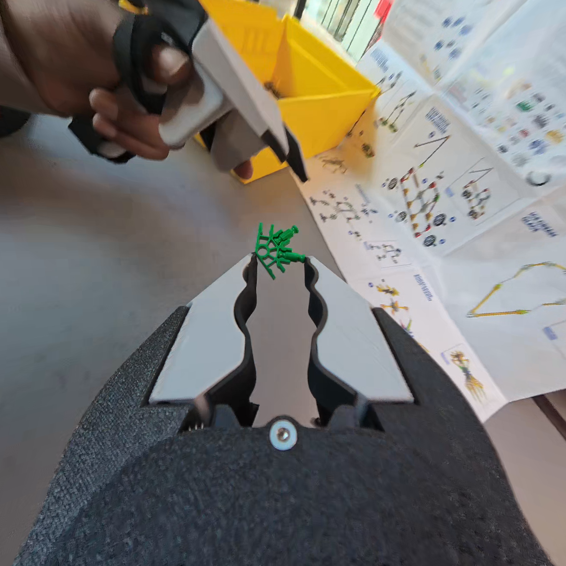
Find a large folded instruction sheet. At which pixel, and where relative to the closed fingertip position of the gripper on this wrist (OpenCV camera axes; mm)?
[459,214], offset (236, -77, 164)

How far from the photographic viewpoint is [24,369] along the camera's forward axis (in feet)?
0.455

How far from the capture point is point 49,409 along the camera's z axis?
13.4cm

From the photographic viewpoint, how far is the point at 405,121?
352 mm

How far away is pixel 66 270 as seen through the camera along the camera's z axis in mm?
174

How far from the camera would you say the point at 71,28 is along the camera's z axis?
0.132 m

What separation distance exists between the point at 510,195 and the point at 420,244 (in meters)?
0.109

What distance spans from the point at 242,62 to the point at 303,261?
0.107m

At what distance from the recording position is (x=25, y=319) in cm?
15.0

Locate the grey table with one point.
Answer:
(92, 275)

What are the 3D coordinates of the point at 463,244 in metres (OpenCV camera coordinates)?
(0.240, -0.051, 0.316)

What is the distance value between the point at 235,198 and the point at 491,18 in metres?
0.361

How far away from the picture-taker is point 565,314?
0.253m

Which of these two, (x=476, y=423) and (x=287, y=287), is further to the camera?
(x=287, y=287)

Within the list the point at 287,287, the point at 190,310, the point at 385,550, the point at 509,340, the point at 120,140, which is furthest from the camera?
the point at 509,340

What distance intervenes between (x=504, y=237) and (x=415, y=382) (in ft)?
1.072

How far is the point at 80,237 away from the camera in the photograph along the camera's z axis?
190mm

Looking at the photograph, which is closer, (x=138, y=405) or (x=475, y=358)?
(x=138, y=405)

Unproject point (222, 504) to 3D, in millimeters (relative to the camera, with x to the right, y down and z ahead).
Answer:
(-11, 39, 42)
